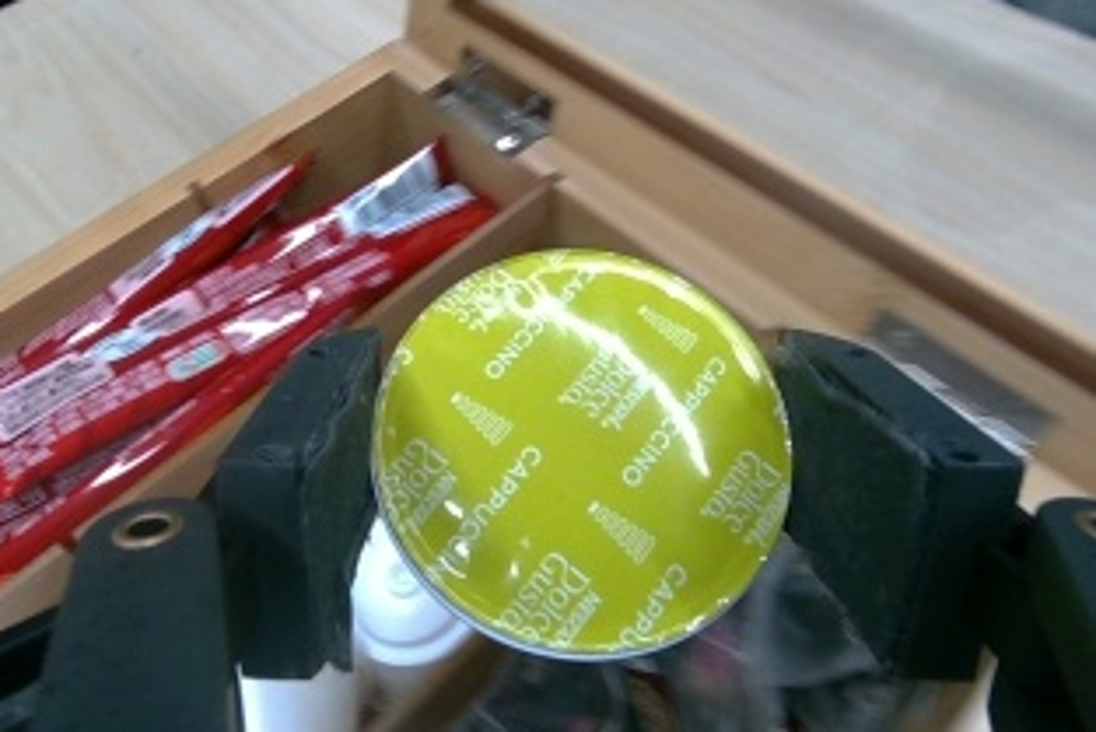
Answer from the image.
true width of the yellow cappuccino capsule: 4.5 centimeters
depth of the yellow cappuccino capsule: 7.9 centimeters
